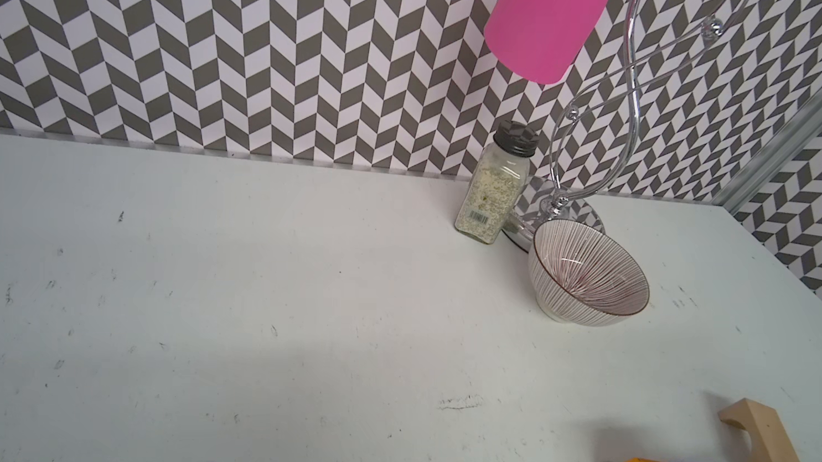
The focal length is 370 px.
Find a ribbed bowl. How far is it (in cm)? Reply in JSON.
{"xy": [589, 280], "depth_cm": 39.4}
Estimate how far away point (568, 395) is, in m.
0.323
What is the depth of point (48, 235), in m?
0.297
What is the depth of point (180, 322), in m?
0.278
